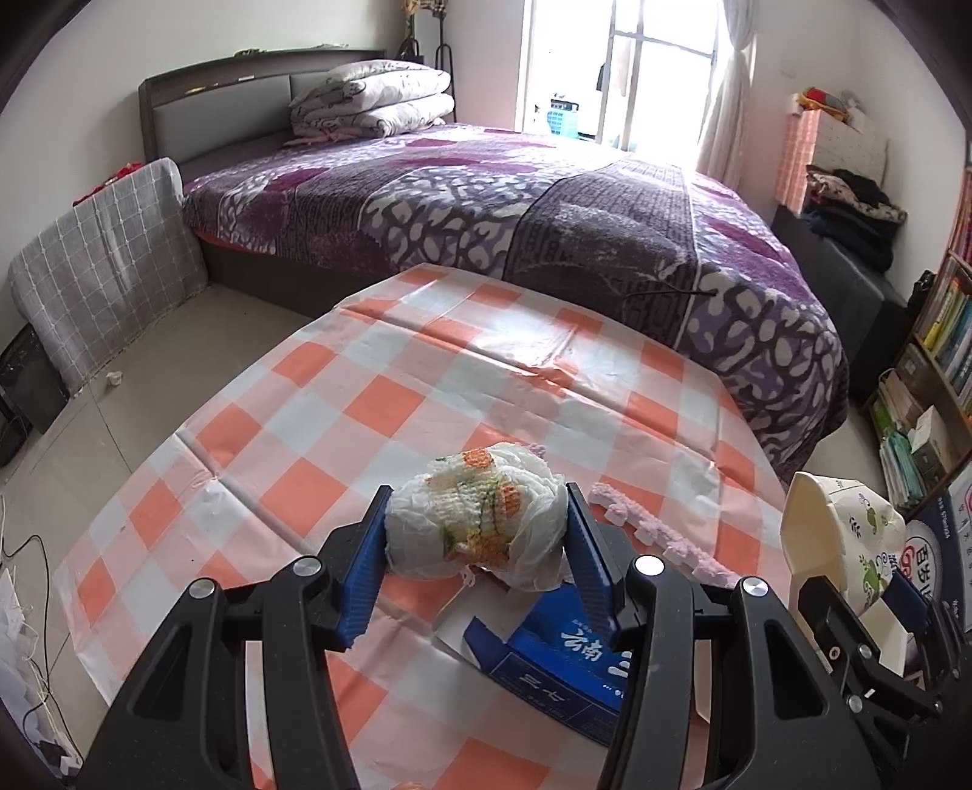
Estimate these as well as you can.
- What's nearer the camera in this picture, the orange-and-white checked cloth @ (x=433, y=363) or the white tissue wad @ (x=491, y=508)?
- Pretty sure it's the white tissue wad.
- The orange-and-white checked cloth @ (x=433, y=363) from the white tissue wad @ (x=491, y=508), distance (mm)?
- Close to 279 mm.
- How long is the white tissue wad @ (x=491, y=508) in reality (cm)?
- I'd say 5.0 cm.
